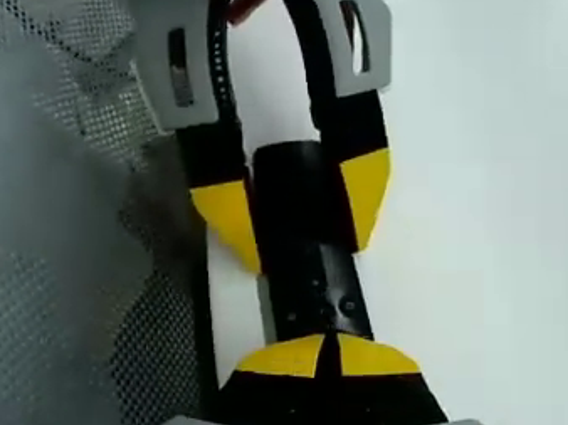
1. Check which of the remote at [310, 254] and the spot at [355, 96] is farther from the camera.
the remote at [310, 254]
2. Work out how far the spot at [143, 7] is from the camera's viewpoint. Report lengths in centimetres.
around 10.5 cm
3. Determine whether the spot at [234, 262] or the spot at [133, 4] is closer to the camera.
the spot at [133, 4]
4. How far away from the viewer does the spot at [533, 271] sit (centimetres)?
around 14.9 cm
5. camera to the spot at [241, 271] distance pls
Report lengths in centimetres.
around 16.6 cm
